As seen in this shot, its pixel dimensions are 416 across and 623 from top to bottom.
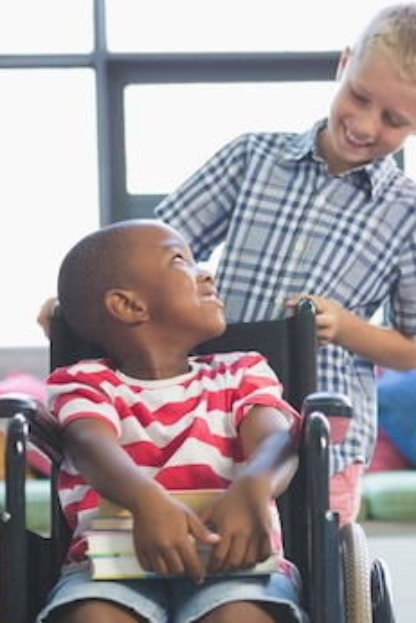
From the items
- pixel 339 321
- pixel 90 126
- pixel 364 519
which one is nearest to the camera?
pixel 339 321

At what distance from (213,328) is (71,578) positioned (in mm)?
363

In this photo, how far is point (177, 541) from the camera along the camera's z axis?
1.40 m

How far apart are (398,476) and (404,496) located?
249mm

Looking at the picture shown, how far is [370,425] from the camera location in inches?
86.2

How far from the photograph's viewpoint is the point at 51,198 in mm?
4625

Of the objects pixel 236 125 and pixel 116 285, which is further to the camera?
pixel 236 125

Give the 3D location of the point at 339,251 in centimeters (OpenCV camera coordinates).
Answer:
(19, -9, 211)

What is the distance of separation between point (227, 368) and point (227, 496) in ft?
0.97

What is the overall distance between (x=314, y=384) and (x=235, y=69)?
2942 mm

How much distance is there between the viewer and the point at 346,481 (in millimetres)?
2121

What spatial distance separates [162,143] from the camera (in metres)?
4.64

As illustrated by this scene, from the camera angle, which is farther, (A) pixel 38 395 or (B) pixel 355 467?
(A) pixel 38 395

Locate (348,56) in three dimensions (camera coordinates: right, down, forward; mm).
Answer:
(204, -368, 2096)

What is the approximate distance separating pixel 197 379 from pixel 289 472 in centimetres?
22

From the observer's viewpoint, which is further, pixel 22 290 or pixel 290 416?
pixel 22 290

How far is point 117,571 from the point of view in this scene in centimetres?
146

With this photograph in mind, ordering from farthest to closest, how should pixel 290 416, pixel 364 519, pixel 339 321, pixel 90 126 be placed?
pixel 90 126
pixel 364 519
pixel 339 321
pixel 290 416

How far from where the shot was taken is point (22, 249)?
15.2ft

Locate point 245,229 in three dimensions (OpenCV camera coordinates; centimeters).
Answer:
(6, -12, 215)

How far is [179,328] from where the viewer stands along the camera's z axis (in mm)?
1697

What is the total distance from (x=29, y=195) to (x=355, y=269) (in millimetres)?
2656

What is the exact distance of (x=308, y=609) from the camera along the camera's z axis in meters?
1.54
